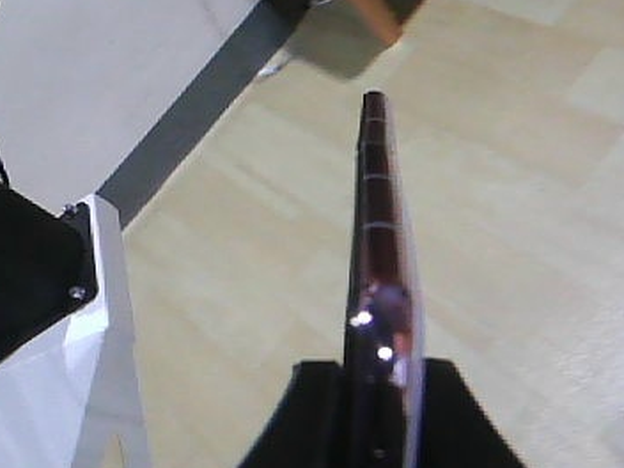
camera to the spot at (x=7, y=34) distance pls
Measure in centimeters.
157.4 centimeters
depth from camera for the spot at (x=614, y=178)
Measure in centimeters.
122.0 centimeters
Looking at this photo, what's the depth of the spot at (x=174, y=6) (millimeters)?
1744 millimeters
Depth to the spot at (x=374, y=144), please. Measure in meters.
0.167 meters
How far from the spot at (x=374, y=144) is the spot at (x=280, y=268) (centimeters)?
128.4 centimeters
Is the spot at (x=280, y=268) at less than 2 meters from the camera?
yes
